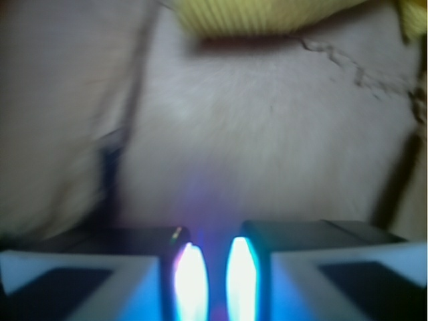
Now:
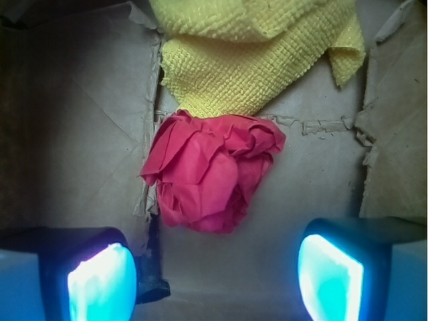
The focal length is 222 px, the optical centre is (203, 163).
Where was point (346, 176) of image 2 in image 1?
[389, 151]
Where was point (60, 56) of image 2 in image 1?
out of view
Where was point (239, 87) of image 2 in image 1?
out of view
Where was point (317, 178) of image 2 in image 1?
[358, 145]
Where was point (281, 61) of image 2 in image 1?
out of view
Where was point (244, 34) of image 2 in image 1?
moved
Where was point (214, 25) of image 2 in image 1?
moved
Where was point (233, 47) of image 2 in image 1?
out of view
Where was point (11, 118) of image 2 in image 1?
out of view
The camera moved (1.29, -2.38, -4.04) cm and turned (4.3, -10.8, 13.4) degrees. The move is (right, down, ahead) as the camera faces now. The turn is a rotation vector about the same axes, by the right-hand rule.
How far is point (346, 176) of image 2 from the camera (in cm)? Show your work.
In image 1: (389, 151)
Lens distortion: too large to triangulate
Depth ≈ 10.8 cm
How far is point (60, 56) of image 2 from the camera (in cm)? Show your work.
In image 1: out of view, so can't triangulate
Depth ≈ 12.2 cm
